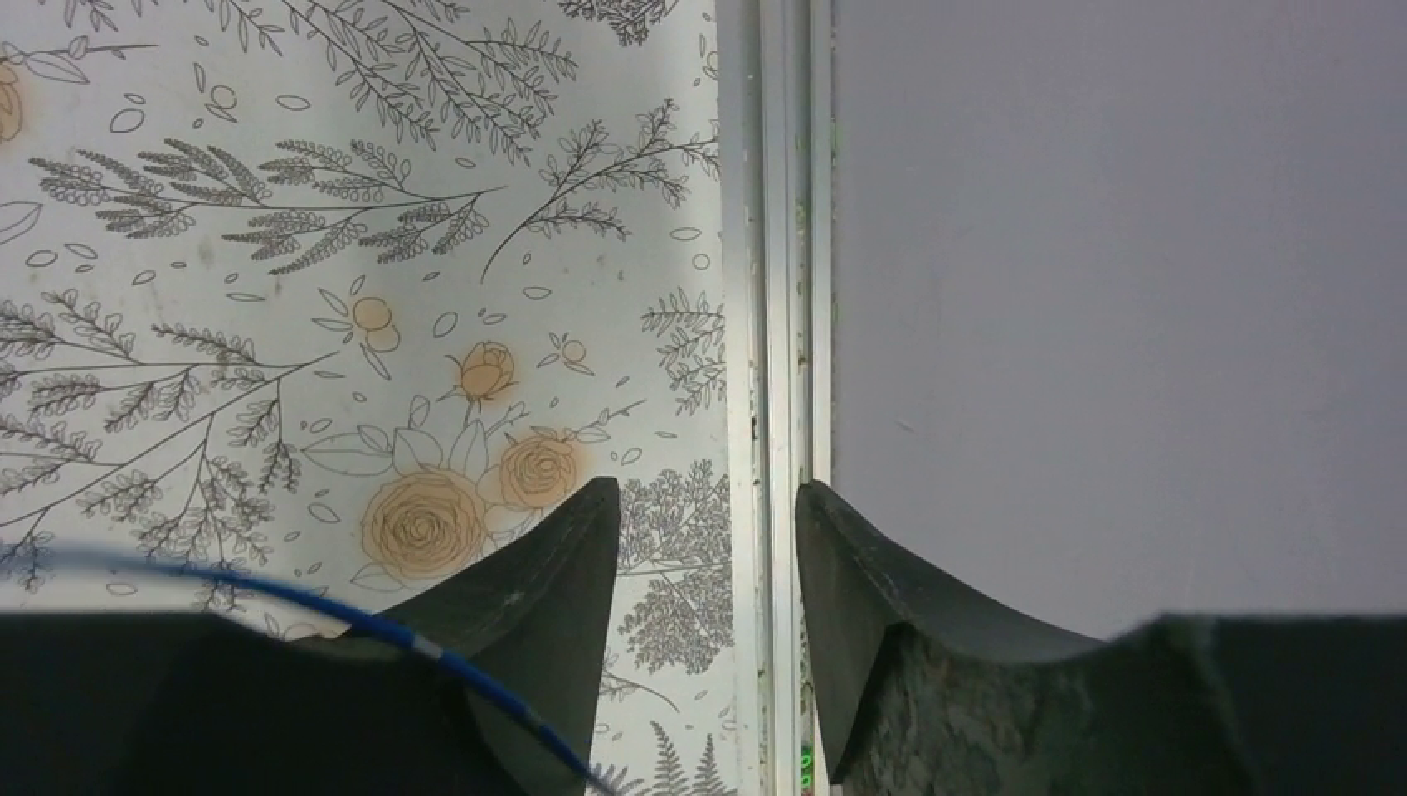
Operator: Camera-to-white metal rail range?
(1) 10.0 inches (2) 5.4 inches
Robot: 1
